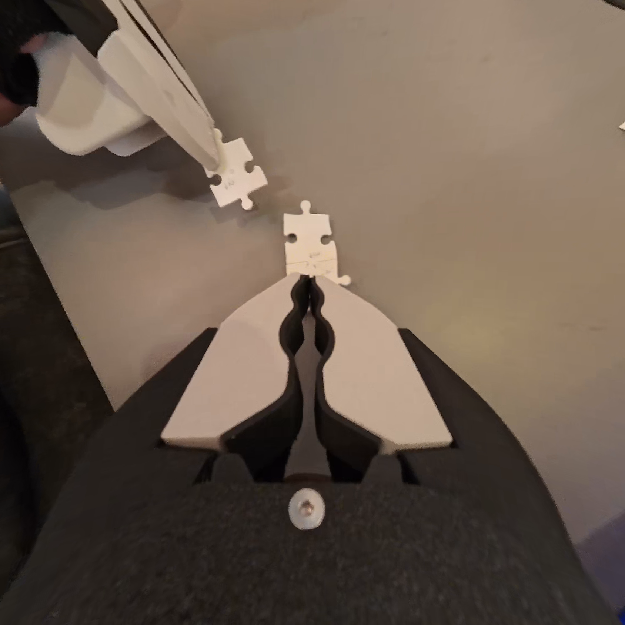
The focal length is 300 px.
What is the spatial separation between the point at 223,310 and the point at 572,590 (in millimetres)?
154

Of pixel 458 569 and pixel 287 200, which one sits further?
pixel 287 200

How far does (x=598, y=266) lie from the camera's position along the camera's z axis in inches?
6.00

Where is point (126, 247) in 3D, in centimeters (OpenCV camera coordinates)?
(-11.0, -3.9, 17.5)

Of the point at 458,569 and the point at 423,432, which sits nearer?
the point at 458,569

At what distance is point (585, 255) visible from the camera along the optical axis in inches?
6.05

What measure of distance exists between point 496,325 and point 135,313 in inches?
7.67

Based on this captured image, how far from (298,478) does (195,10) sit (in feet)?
0.97

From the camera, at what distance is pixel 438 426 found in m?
0.07

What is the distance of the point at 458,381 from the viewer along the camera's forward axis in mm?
78

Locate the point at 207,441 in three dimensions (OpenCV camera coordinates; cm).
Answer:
(-2.2, 2.7, 6.4)

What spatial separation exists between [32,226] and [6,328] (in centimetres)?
9.8

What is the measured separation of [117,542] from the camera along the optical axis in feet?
0.15

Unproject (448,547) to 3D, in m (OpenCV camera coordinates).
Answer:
(0.021, 0.036, 0.047)

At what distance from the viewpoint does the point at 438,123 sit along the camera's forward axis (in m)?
0.17

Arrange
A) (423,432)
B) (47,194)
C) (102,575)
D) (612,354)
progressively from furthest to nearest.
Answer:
(47,194), (612,354), (423,432), (102,575)

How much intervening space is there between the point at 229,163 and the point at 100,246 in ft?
0.32

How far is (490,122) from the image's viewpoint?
6.57 inches

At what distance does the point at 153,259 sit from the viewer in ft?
0.57

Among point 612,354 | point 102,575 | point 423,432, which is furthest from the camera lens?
point 612,354

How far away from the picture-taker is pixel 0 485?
0.20 meters

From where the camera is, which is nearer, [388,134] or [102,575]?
[102,575]

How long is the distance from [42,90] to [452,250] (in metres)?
0.20
